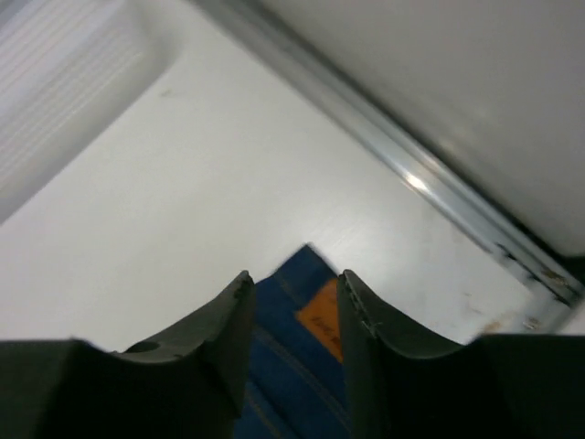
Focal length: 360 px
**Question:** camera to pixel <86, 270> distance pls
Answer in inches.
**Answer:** approx. 15.9 in

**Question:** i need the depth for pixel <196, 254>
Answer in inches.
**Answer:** approx. 15.2 in

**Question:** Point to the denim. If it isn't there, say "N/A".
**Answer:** <282, 384>

